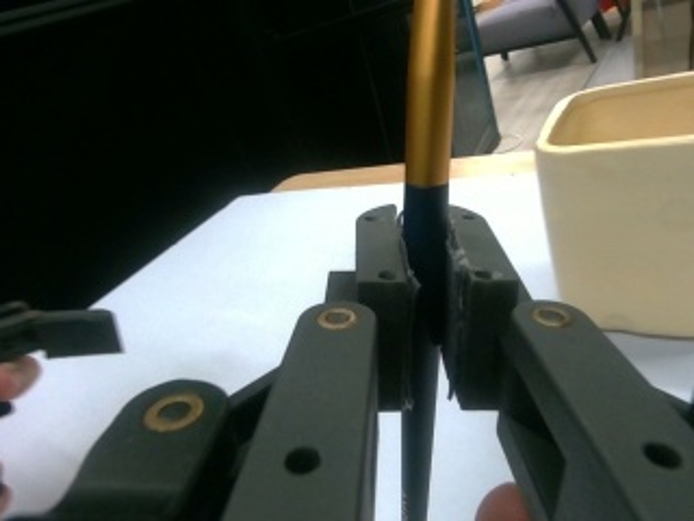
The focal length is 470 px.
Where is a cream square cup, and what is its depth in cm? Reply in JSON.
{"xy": [643, 142], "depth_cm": 18.9}
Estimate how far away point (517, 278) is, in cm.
8.1
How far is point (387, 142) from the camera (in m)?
1.494
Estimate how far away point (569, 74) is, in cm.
288.1
